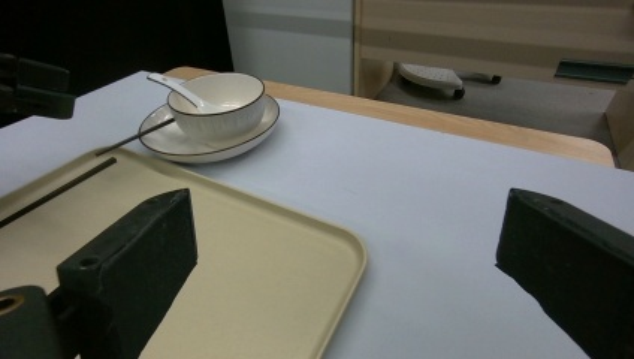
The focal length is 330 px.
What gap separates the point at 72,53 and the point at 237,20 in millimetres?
798

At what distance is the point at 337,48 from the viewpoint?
4.866ft

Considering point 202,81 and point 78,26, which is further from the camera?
point 78,26

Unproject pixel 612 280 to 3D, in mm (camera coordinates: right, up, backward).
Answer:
(58, -20, -63)

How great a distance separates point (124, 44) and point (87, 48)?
5.15 inches

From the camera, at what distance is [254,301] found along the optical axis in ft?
0.809

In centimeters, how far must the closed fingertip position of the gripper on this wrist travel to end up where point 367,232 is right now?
19.5

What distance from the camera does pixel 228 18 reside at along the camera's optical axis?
5.390 feet

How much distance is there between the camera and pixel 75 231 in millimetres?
313

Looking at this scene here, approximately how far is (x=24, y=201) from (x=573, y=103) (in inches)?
83.95

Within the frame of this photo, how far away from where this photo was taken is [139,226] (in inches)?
2.68

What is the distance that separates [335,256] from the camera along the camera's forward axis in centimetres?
27.6

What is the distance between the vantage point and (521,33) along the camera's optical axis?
1150mm

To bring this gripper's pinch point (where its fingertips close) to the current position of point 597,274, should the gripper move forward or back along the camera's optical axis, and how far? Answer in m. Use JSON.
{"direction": "back", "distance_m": 0.047}

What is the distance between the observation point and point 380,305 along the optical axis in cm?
24.2

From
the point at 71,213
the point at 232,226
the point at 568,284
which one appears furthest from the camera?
the point at 71,213

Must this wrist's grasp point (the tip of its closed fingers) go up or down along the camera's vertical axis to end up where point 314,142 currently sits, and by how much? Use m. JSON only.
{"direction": "up", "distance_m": 0.053}

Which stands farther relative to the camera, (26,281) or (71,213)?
(71,213)

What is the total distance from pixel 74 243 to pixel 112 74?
3.611 feet

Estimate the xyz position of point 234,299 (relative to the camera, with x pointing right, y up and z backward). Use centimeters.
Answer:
(-6.3, -9.2, -24.8)

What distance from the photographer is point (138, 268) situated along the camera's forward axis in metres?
0.065

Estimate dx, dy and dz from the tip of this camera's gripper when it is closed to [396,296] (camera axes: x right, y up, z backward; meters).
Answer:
(0.052, -0.083, -0.134)

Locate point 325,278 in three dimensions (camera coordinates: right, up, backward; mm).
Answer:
(7, -80, -259)

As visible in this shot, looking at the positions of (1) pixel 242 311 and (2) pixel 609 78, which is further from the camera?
(2) pixel 609 78

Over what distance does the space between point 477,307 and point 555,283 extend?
18.6 cm

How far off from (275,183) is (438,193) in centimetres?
17.3

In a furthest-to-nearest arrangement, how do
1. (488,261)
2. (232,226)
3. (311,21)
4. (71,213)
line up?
(311,21) → (71,213) → (232,226) → (488,261)
